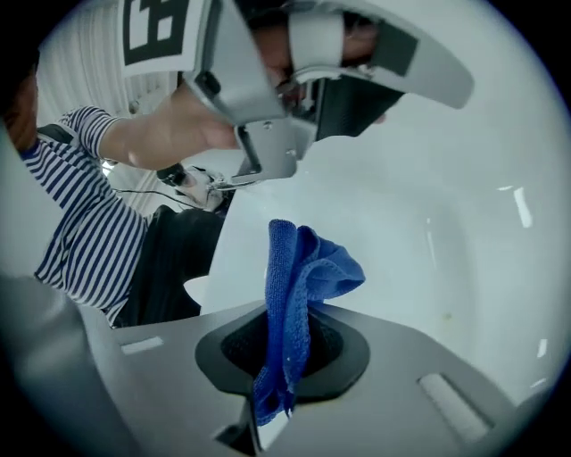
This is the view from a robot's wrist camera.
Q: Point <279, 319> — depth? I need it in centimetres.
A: 7.9 centimeters
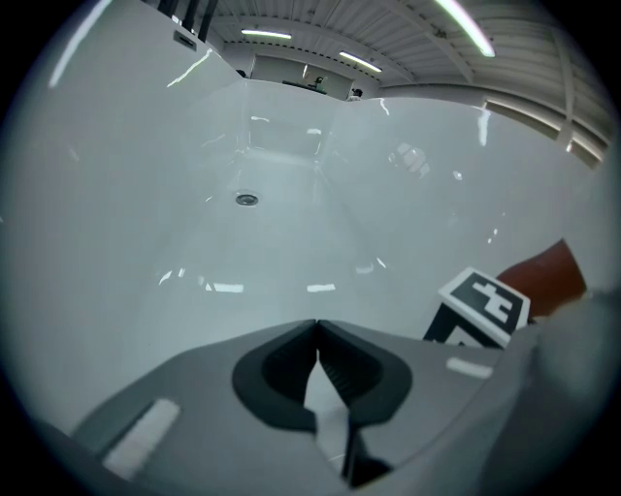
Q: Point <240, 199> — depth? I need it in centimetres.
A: 41.4 centimeters
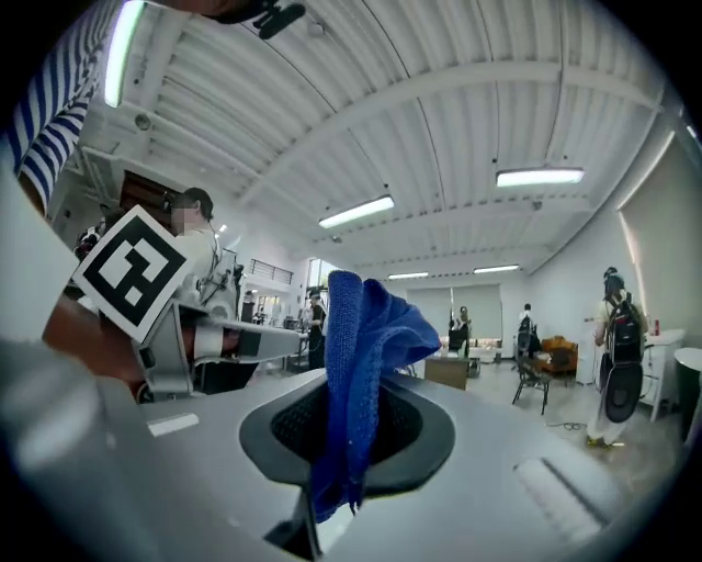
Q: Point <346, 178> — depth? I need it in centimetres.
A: 212.1 centimeters
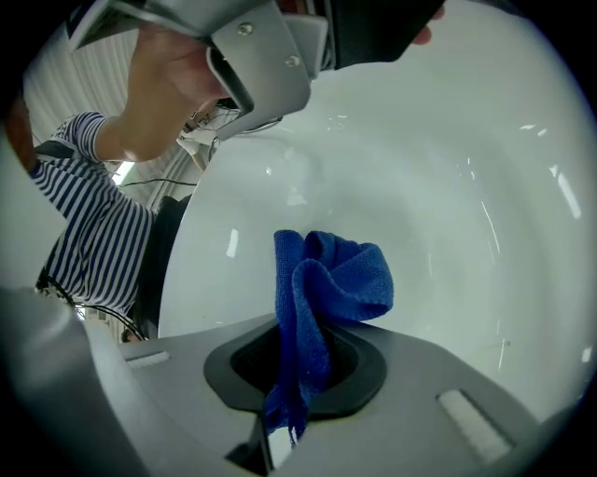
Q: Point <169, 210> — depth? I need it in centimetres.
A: 33.5 centimeters
